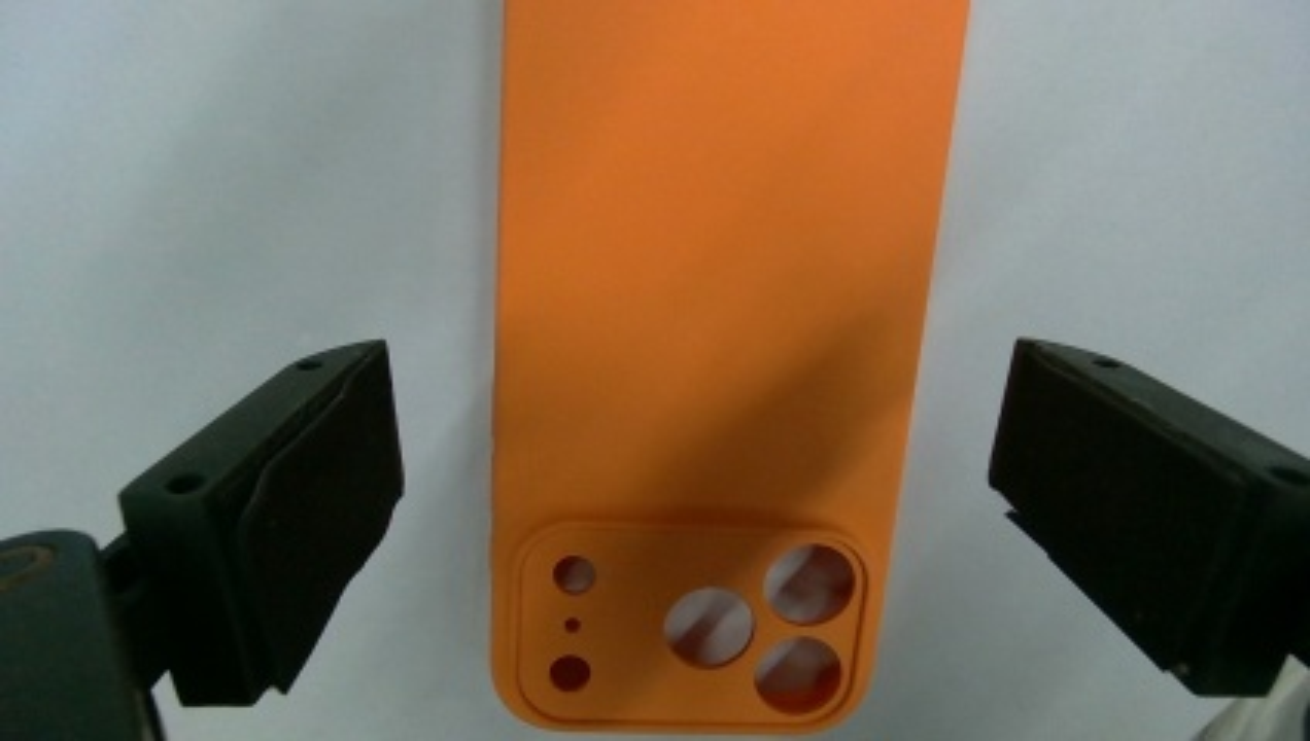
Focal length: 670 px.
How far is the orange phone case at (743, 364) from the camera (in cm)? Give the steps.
Actual size ~ 7.4 cm
Opposite edges: (499, 359), (916, 368)
Apparent size = sqrt((916 - 499)**2 + (368 - 359)**2) = 417 px
Depth = focal length * actual size / apparent size = 670 * 7.4 / 417 = 11.9 cm
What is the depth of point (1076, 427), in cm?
7.5
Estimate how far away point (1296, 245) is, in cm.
13.1
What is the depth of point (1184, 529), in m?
0.062
